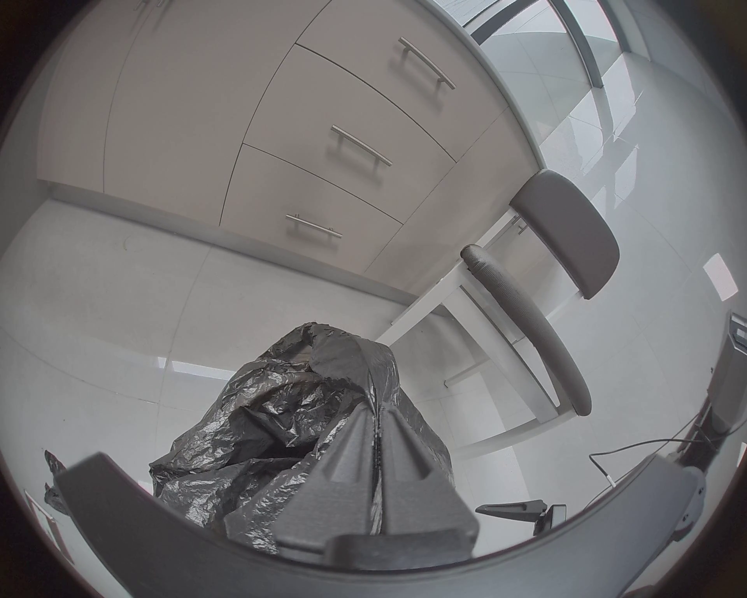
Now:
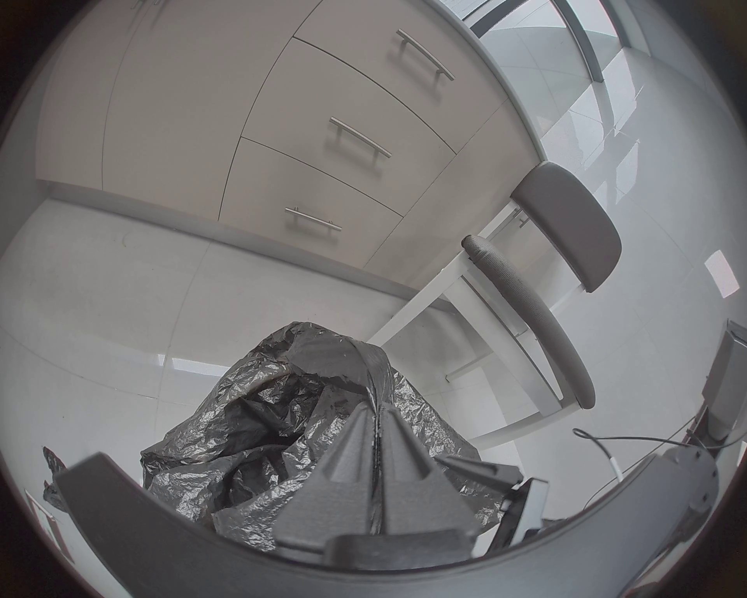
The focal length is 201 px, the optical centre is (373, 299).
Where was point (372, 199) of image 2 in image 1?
[372, 207]
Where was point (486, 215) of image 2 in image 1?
[485, 222]
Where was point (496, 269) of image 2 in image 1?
[494, 279]
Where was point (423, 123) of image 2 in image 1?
[423, 132]
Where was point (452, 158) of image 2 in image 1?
[452, 166]
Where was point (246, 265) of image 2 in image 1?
[247, 270]
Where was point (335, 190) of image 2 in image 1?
[336, 198]
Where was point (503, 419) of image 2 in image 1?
[502, 425]
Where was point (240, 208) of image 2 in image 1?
[242, 214]
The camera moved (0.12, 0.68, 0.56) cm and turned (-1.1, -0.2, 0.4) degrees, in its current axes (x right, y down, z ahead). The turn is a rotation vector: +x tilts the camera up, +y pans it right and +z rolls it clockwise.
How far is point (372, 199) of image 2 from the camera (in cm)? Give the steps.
Same point in image 1: (372, 207)
Lens distortion: small
Without the rotation = (372, 207) rotated by (1.1, 0.2, -0.4) degrees = (372, 202)
Disparity in y = 202 − 199 = 3 px, too small to triangulate
Depth ≈ 48.9 cm
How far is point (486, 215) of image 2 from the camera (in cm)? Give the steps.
Same point in image 1: (485, 222)
Lens distortion: too large to triangulate
Depth ≈ 60.1 cm
